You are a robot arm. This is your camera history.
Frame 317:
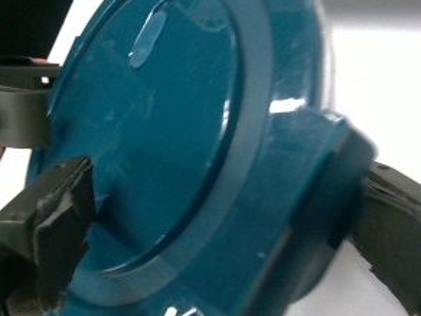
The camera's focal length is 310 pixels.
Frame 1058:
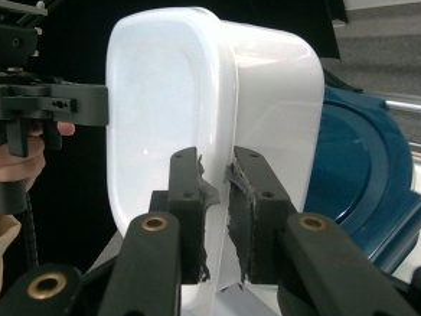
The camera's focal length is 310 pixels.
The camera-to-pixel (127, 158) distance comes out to 178 mm.
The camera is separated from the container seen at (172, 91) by 130 mm.
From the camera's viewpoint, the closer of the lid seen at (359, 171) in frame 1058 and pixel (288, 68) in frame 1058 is pixel (288, 68) in frame 1058.
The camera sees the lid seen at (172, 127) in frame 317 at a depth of 94 mm.
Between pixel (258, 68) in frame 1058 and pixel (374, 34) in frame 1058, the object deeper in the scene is pixel (374, 34) in frame 1058.
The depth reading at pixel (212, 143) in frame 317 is 69 mm.
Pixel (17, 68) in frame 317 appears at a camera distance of 180 mm.
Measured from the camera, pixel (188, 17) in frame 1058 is 107 mm away.
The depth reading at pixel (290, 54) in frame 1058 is 133 mm.
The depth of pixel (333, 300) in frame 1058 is 49 mm.
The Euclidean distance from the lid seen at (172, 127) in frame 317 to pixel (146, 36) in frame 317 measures 42 mm.
